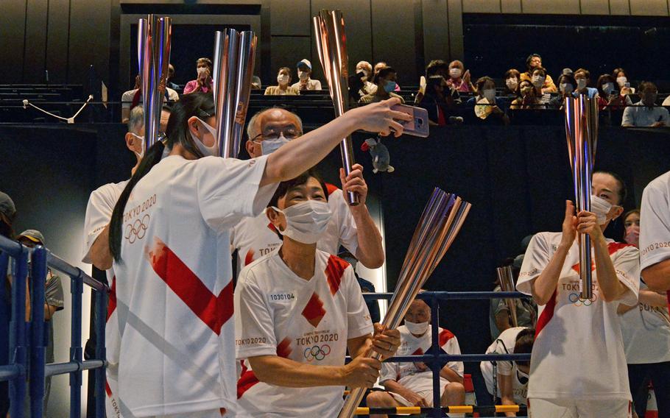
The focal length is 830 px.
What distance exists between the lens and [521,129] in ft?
37.9

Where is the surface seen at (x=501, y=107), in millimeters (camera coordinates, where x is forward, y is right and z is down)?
(11719, 2350, -1433)

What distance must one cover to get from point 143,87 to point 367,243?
4.39ft

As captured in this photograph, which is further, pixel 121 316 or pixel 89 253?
pixel 89 253

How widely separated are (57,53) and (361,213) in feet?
46.5

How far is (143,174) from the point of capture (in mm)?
2611

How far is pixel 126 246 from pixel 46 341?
427 mm

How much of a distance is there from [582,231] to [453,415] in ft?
9.08

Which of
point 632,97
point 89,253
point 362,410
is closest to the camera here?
point 89,253

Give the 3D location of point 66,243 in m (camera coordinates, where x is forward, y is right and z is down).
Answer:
(10.77, -3.49, 0.46)

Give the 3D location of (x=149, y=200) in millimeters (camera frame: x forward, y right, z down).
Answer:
(2402, -539, -25)

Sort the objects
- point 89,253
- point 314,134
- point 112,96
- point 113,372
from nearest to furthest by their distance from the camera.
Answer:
point 314,134 < point 113,372 < point 89,253 < point 112,96

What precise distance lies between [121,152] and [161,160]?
8.53 metres

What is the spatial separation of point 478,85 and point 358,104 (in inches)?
97.7

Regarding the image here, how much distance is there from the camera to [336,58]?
365 cm

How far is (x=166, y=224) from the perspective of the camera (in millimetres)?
2350

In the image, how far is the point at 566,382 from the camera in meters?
4.02

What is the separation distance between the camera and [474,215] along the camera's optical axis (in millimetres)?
11234

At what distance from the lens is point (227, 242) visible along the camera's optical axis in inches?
94.8

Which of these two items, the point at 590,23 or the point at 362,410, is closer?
the point at 362,410

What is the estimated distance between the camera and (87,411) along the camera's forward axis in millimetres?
8758

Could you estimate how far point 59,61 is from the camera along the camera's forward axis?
1619 cm
